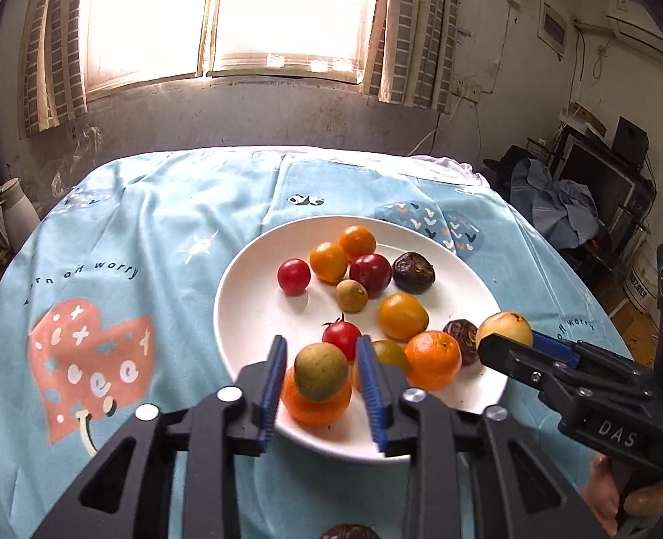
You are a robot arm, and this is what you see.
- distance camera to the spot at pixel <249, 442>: 6.5cm.
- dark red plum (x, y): <370, 274>
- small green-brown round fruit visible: Yes.
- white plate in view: Yes.
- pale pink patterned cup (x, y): Not in the image.
